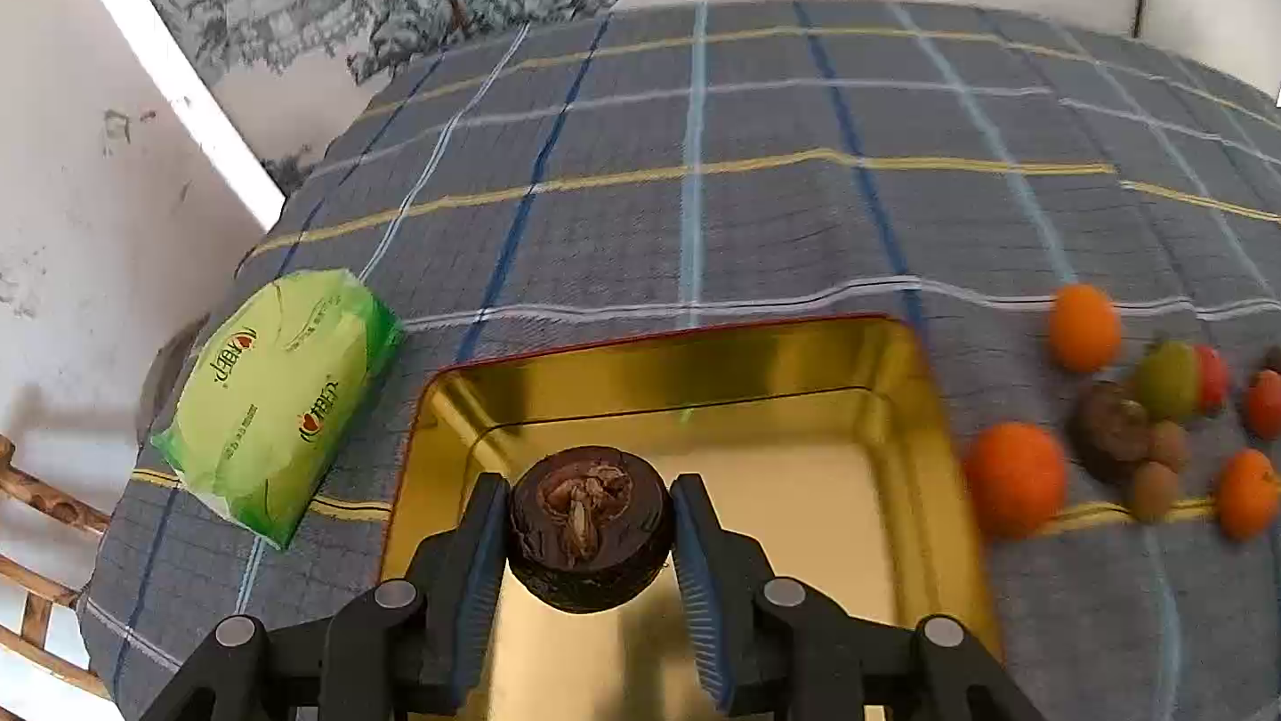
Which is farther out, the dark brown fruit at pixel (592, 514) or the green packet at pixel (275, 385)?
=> the green packet
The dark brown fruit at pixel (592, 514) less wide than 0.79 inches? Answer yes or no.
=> no
